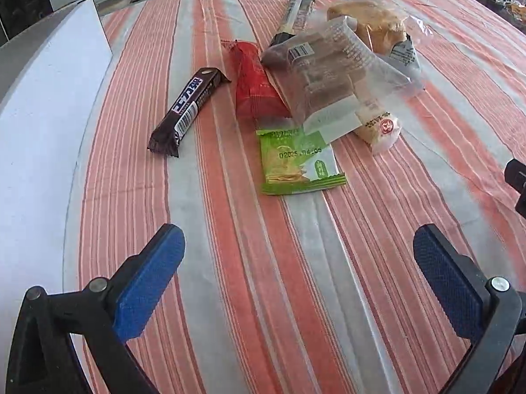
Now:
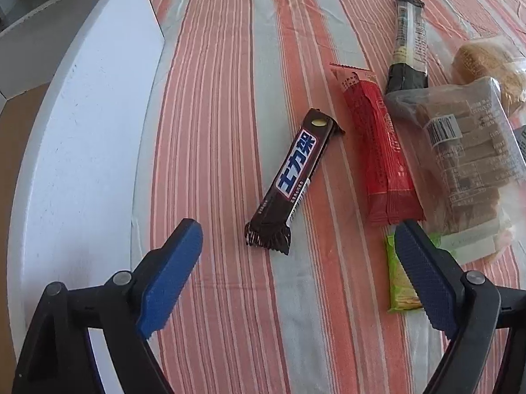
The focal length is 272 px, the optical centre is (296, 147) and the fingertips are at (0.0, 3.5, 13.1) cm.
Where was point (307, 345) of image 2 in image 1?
[192, 233]
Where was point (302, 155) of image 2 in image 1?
[191, 89]
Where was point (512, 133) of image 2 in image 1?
[360, 40]
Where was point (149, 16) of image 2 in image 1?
[100, 35]
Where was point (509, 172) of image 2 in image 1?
[358, 63]
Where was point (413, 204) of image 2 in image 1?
[278, 106]
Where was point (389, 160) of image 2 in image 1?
[252, 78]
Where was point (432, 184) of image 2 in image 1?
[294, 92]
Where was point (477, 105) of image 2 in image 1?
[328, 31]
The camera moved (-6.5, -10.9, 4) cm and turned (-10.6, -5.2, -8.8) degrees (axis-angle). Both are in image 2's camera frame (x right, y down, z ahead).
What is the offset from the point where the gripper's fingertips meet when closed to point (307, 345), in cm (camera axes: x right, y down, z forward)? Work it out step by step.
In image 1: (192, 233)
Lens distortion: too large to triangulate
Depth ≈ 13.5 cm
Right of the camera ≈ 0.7 cm
Down from the camera ≈ 12.2 cm
From the fingertips = (right, down, depth) − fingertips = (0.7, 12.2, 13.5) − (0.0, 3.5, 13.1) = (0.7, 8.7, 0.4) cm
Between the fingers? no
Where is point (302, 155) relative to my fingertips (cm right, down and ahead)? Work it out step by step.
In image 1: (191, 89)
Lens distortion: small
Without the rotation = (191, 89) rotated by (10.6, 5.2, 8.8) degrees = (227, 22)
Parallax in y = 22 − 155 = -133 px
Pixels from centre = 22 − 147 = -125 px
Depth = (focal length × move down − pixels from centre × move ahead) / parallax = (272 × (-10.9) − (-125) × 4) / (-133) = (-2964.8 − (-500)) / (-133) = -2464.8 / (-133) = 18.5 cm
Right of the camera = (x − centre x) × depth / focal length = (302 − 296) × 18.5 / 272 = 0.4 cm
Down from the camera = (y − centre y) × depth / focal length = (155 − 147) × 18.5 / 272 = 0.5 cm
From the fingertips = (right, down, depth) − fingertips = (0.4, 0.5, 18.5) − (0.0, 3.5, 13.1) = (0.4, -3.0, 5.4) cm
Between the fingers? no
